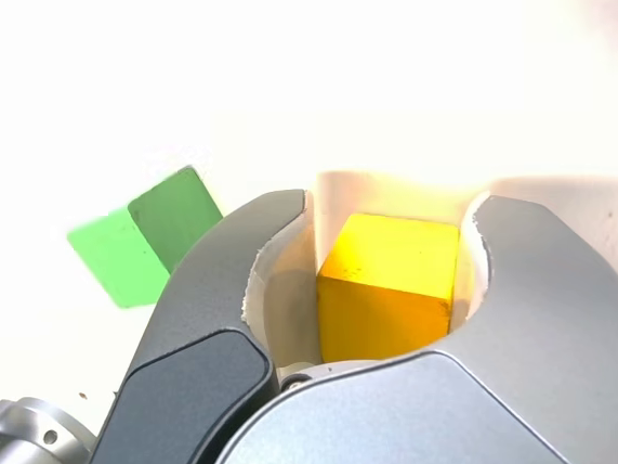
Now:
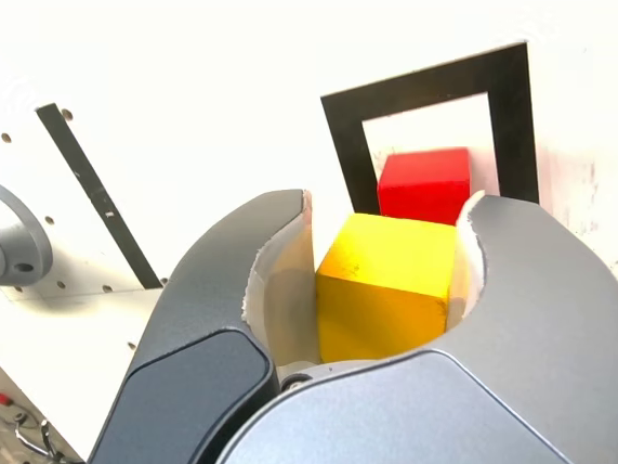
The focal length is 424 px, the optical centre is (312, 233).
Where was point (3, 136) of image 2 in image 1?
[81, 394]
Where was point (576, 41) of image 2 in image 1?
out of view
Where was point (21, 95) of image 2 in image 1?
[101, 380]
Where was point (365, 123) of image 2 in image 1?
out of view
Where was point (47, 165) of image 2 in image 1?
hidden
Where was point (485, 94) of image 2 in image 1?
out of view
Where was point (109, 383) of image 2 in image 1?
out of view
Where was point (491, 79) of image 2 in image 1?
out of view
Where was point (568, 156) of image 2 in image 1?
out of view
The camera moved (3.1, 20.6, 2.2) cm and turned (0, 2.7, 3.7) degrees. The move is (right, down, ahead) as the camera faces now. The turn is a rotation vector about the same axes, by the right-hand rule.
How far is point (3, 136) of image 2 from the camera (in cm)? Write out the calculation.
Same point in image 1: (81, 394)
Lens distortion: small
Without the rotation = (81, 394) rotated by (0, -2.7, -3.7) degrees = (66, 414)
Shift in y = 414 - 136 = 278 px
Pixels from centre = 414 - 233 = 181 px
Depth = (focal length * move down - pixels from centre * move ahead) / shift = (424 * 20.6 - 181 * 2.2) / 278 = (8734.4 - 398.2) / 278 = 8336.2 / 278 = 30.0 cm
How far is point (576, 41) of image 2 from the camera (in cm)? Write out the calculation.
Same point in image 1: out of view, so can't triangulate
Estimated depth ≈ 17.7 cm
